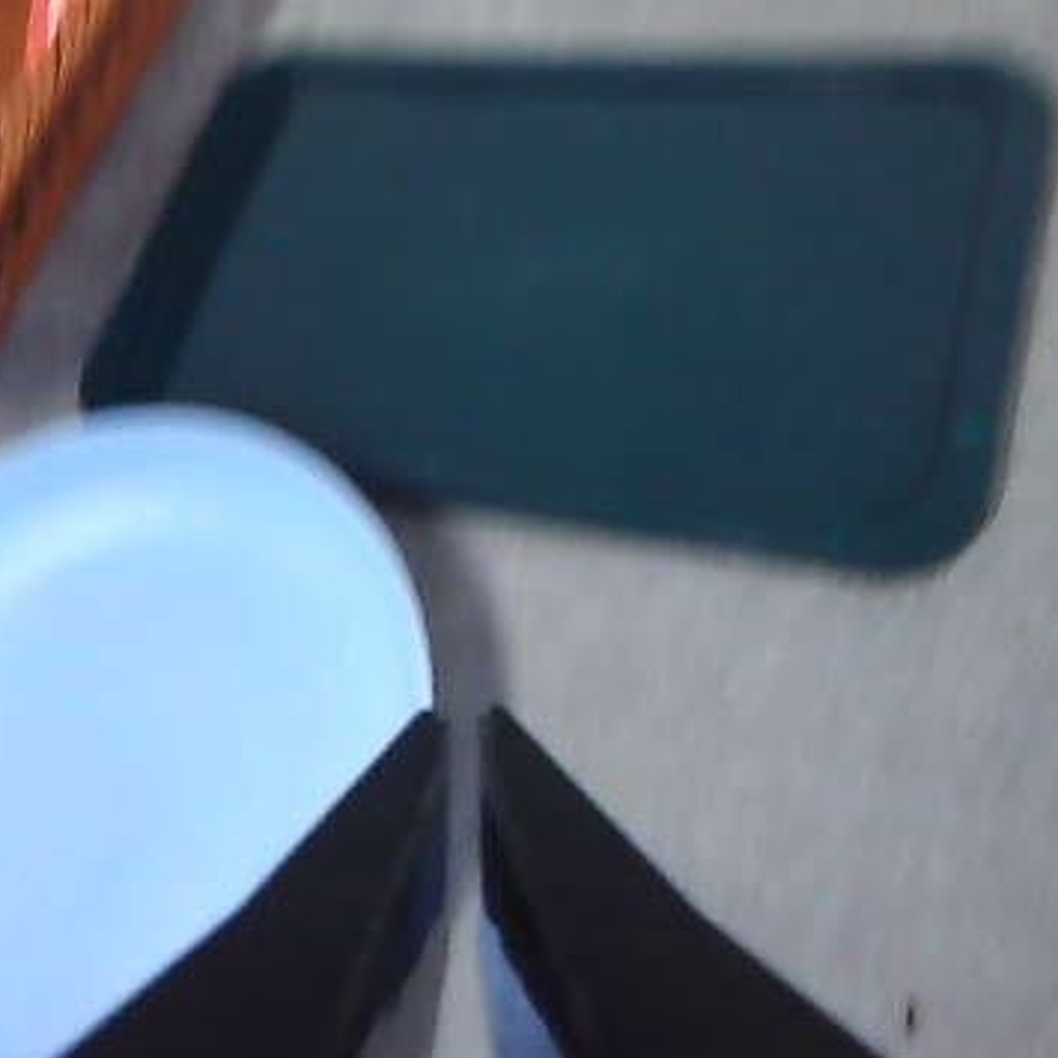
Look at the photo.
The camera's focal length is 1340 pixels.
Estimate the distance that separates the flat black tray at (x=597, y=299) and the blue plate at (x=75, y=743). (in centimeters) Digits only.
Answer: 18.8
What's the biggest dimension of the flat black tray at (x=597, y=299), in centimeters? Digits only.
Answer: 26.6
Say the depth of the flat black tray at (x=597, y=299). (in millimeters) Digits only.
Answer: 378
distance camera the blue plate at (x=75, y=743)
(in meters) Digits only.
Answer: 0.364
